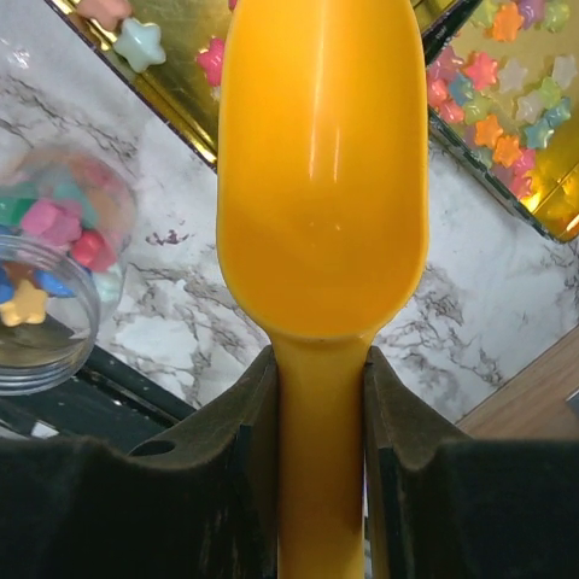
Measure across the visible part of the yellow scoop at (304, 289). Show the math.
Actual size ≈ 4.8 cm
Edges: (230, 289), (413, 289)
Apparent size = 413 - 230 = 183 px
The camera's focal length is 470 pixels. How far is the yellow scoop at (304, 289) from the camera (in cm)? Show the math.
Depth = focal length · actual size / apparent size = 470 · 4.8 / 183 = 12.3 cm
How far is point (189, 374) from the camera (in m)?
0.356
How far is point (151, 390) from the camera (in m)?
0.356
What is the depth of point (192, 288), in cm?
32.3
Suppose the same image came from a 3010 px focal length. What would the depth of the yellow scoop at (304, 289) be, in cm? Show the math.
Depth = focal length · actual size / apparent size = 3010 · 4.8 / 183 = 79.0 cm
